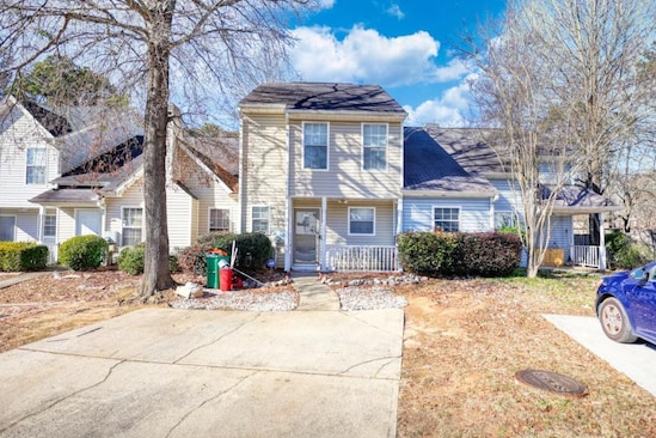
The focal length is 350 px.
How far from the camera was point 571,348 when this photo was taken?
198 inches

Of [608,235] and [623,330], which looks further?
[608,235]

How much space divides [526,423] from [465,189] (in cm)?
1039

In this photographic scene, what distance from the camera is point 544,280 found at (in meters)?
10.3

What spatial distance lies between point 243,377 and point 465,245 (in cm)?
822

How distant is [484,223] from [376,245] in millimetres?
4026

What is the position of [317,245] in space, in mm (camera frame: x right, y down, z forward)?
(-408, 1053, 13605)

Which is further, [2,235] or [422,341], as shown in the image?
[2,235]

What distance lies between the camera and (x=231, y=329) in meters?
6.27

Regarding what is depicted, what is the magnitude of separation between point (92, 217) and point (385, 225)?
12.7 m

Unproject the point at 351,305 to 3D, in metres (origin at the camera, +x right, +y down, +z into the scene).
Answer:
(0.55, 1.98, 7.94)

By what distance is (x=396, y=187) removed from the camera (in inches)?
489

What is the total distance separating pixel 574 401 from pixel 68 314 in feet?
29.3

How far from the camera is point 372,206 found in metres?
13.5

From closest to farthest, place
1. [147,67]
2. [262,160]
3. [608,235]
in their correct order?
1. [147,67]
2. [262,160]
3. [608,235]

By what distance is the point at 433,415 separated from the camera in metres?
3.30

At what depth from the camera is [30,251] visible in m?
13.3

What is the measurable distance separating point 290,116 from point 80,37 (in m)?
6.15

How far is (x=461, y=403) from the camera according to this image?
3502 millimetres

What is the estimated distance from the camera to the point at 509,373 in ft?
13.7

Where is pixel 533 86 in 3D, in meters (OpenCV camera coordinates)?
(6.20, -3.97, 10.39)

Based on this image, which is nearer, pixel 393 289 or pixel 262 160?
pixel 393 289

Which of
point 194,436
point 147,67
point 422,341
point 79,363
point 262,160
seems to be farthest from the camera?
point 262,160
